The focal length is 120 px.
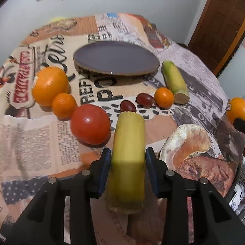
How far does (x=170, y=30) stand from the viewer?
1.258 m

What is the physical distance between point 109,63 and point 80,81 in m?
0.072

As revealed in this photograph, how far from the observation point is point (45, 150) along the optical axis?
4.99 inches

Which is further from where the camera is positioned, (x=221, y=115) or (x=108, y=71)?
(x=221, y=115)

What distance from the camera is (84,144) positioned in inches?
5.44

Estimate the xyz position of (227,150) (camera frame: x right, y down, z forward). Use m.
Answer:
(0.194, 0.054, 0.146)

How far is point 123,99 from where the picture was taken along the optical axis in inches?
7.20

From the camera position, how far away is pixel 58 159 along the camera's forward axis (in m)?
0.123

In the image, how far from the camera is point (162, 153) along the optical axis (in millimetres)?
125

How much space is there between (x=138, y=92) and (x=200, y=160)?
5.76 inches

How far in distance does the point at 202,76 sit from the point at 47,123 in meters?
0.389

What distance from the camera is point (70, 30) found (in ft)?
1.007

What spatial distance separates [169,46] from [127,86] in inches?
10.67

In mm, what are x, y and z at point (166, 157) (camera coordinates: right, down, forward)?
(48, 39, 120)

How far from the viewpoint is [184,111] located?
0.189m

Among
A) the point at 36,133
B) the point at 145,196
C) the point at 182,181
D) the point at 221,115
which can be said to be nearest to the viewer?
the point at 182,181

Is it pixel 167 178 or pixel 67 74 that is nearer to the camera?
pixel 167 178
